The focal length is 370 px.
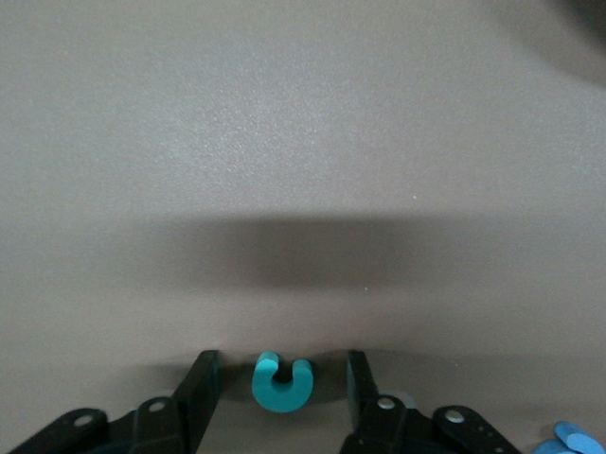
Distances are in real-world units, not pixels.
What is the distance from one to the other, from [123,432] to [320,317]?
80 mm

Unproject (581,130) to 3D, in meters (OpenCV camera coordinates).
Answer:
(0.113, -0.041, 0.149)

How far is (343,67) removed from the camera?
0.143 metres

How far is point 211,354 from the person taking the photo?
0.153m

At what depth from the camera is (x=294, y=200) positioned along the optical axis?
0.487ft

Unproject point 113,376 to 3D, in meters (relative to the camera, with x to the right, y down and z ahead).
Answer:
(-0.082, 0.062, 0.154)

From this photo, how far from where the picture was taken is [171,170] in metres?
0.146

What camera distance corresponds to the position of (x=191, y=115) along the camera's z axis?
144 millimetres

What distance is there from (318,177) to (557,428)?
152 mm

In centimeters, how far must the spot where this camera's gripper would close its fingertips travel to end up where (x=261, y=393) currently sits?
1.9

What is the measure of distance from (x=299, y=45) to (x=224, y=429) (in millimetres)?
163

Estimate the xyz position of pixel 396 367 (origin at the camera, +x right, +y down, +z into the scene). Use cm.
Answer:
(3.9, 5.9, 15.8)

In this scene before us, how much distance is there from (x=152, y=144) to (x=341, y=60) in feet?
0.266

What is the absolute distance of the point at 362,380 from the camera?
0.431 feet

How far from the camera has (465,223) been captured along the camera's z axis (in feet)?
0.497

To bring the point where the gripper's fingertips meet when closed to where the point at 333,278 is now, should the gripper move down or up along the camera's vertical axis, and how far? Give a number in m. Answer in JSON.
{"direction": "up", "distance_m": 0.043}

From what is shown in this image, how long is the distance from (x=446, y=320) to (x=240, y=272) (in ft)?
0.293

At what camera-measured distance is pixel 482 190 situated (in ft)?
0.493

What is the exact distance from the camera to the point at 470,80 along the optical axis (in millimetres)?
145

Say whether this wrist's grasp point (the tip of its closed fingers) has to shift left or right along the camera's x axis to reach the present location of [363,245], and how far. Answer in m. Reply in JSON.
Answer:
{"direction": "right", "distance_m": 0.034}

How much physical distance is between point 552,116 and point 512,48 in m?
0.032

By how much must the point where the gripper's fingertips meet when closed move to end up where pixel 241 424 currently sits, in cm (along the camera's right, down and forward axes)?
(-1.7, 2.2, -0.6)
